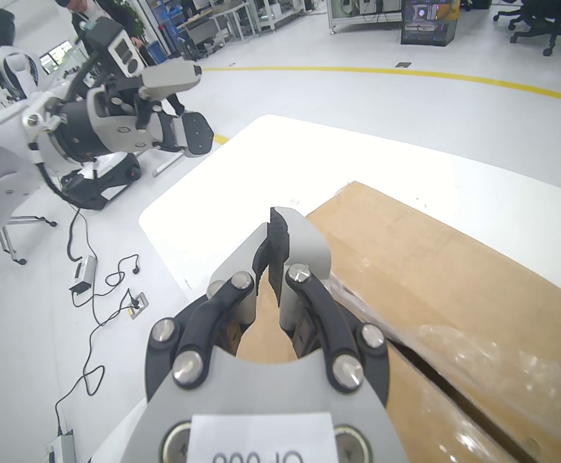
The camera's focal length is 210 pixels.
The tape located at (457, 348) and the point at (360, 228): which of them is farther from the lens?
the point at (360, 228)
What distance separates the point at (239, 302) from the camera (inches)?
approx. 3.0 inches
Give the depth of the point at (449, 218) relative to the camera. (Unit: inches)
approx. 14.7 inches
